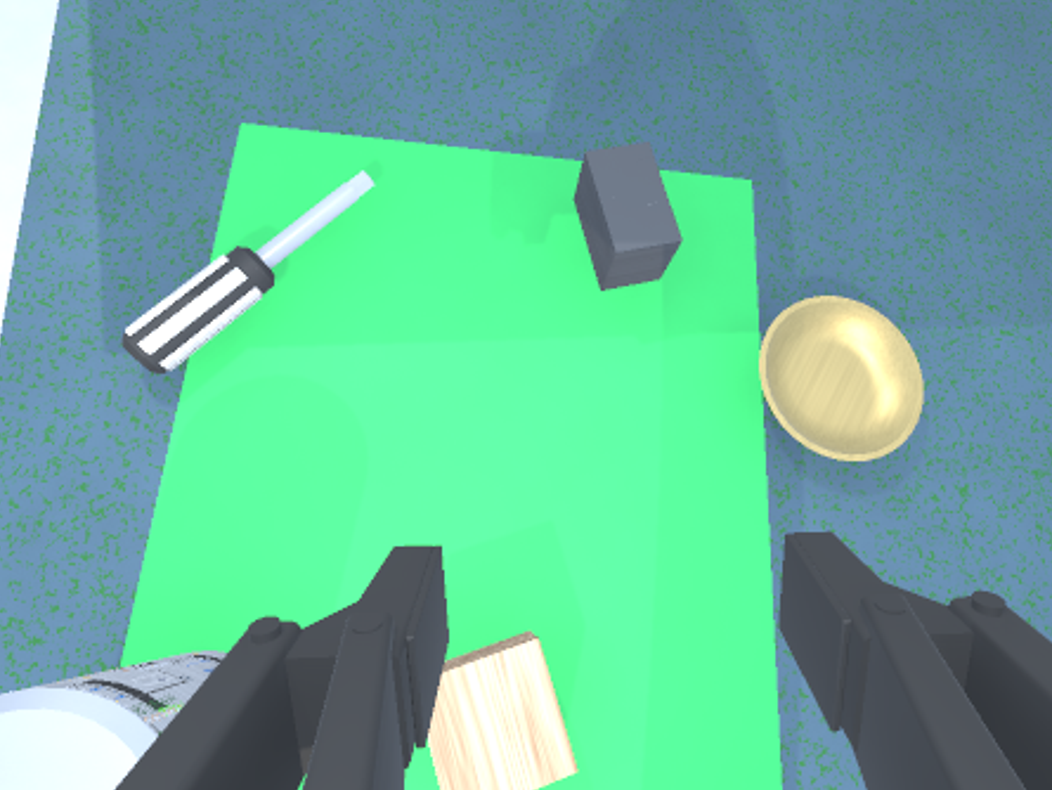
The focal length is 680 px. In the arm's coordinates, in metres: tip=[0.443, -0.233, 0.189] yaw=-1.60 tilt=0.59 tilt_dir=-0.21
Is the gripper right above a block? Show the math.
Block: at (497, 727)
Going straight down, the gripper lands at: (541, 587)
Gap right in the picture ≈ -0.020 m
Gap up in the picture ≈ -0.045 m
Picture right, in the arm's axes = (cos(yaw), sin(yaw)) = (cos(-1.60), sin(-1.60)) = (-0.029, -1.000)
Picture up, in the arm's axes = (-sin(yaw), cos(yaw)) = (1.000, -0.029)
Move = gap right × picture right + gap up × picture up = -0.020 × (-0.029, -1.000) + (-0.045) × (1.000, -0.029) = (-0.044, 0.021) m
Goal = tip + move = (0.443, -0.233) + (-0.044, 0.021) = (0.399, -0.212) m
Distance to move = √((-0.044)² + 0.021²) = 0.049 m
Lined up (within 0.02 m)? 0.049 ≥ 0.02, so no
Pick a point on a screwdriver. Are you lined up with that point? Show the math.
Screwdriver: at (225, 289)
Going straight down, the gripper lands at: (541, 587)
Gap right in the picture ≈ -0.133 m
Gap up in the picture ≈ 0.123 m
Picture right, in the arm's axes = (cos(yaw), sin(yaw)) = (cos(-1.60), sin(-1.60)) = (-0.029, -1.000)
Picture up, in the arm's axes = (-sin(yaw), cos(yaw)) = (1.000, -0.029)
Move = gap right × picture right + gap up × picture up = -0.133 × (-0.029, -1.000) + 0.123 × (1.000, -0.029) = (0.127, 0.129) m
Goal = tip + move = (0.443, -0.233) + (0.127, 0.129) = (0.570, -0.104) m
Distance to move = √(0.127² + 0.129²) = 0.181 m
Lined up (within 0.02 m)? 0.181 ≥ 0.02, so no
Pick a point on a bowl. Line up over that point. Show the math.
Bowl: at (840, 379)
Going straight down, the gripper lands at: (541, 587)
Gap right in the picture ≈ 0.147 m
Gap up in the picture ≈ 0.091 m
Picture right, in the arm's axes = (cos(yaw), sin(yaw)) = (cos(-1.60), sin(-1.60)) = (-0.029, -1.000)
Picture up, in the arm's axes = (-sin(yaw), cos(yaw)) = (1.000, -0.029)
Move = gap right × picture right + gap up × picture up = 0.147 × (-0.029, -1.000) + 0.091 × (1.000, -0.029) = (0.087, -0.150) m
Goal = tip + move = (0.443, -0.233) + (0.087, -0.150) = (0.530, -0.383) m
Distance to move = √(0.087² + (-0.150)²) = 0.173 m
Lined up before the move (within 0.02 m)? 0.173 ≥ 0.02, so no
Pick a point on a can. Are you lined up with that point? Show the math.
Can: at (72, 741)
Going straight down, the gripper lands at: (541, 587)
Gap right in the picture ≈ -0.119 m
Gap up in the picture ≈ -0.029 m
Picture right, in the arm's axes = (cos(yaw), sin(yaw)) = (cos(-1.60), sin(-1.60)) = (-0.029, -1.000)
Picture up, in the arm's axes = (-sin(yaw), cos(yaw)) = (1.000, -0.029)
Move = gap right × picture right + gap up × picture up = -0.119 × (-0.029, -1.000) + (-0.029) × (1.000, -0.029) = (-0.026, 0.120) m
Goal = tip + move = (0.443, -0.233) + (-0.026, 0.120) = (0.417, -0.113) m
Distance to move = √((-0.026)² + 0.120²) = 0.123 m
Lined up (within 0.02 m)? 0.123 ≥ 0.02, so no
